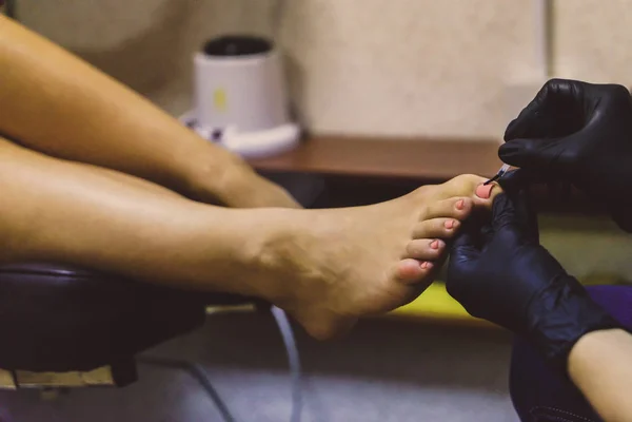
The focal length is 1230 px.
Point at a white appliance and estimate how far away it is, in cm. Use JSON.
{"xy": [242, 97], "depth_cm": 183.7}
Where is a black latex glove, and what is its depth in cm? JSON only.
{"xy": [521, 282], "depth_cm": 114.8}
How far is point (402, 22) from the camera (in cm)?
184.6
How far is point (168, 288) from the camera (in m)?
1.339
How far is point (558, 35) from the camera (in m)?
1.775
